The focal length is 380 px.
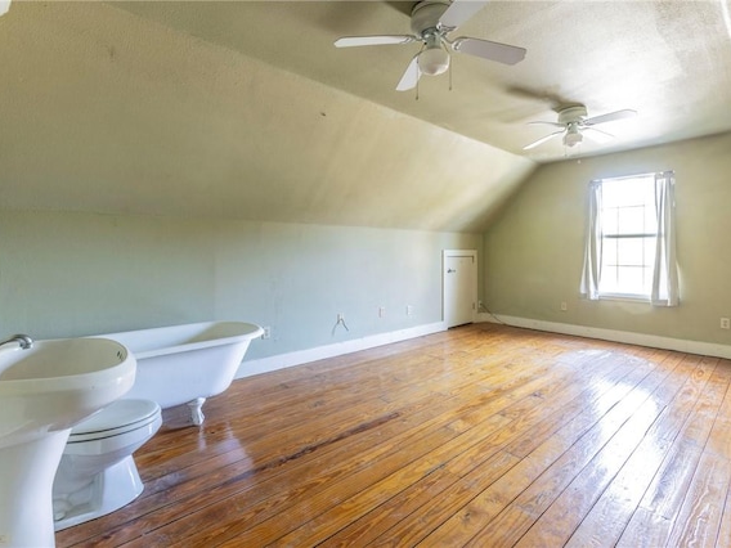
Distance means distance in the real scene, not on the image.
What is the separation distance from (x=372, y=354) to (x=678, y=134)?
425cm

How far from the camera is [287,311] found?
13.1 feet

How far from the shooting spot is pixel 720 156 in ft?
14.0

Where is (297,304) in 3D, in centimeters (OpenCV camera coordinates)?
(-73, 33, 407)

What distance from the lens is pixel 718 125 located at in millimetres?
3908

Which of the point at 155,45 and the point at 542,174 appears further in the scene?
the point at 542,174

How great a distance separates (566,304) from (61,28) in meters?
6.02

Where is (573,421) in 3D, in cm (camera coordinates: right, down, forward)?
(149, 106, 270)

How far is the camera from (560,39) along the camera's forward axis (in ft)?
7.54

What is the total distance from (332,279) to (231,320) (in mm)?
1343

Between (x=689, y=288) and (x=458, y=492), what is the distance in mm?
4380

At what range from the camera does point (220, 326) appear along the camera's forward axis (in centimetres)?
324

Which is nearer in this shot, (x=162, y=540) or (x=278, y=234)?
(x=162, y=540)

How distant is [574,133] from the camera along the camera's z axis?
3412 mm

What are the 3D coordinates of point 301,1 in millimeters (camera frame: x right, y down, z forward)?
(-322, -1375, 1910)

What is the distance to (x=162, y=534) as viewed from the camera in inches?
64.2

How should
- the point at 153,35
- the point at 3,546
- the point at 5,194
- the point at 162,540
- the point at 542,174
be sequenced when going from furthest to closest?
the point at 542,174 > the point at 5,194 > the point at 153,35 > the point at 162,540 > the point at 3,546

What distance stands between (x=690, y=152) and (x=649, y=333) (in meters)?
2.24

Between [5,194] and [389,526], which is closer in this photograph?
[389,526]

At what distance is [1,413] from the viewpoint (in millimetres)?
922

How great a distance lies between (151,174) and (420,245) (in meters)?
3.58

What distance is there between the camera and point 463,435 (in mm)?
2488

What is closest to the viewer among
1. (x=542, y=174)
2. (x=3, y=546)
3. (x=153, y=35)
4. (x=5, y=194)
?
(x=3, y=546)
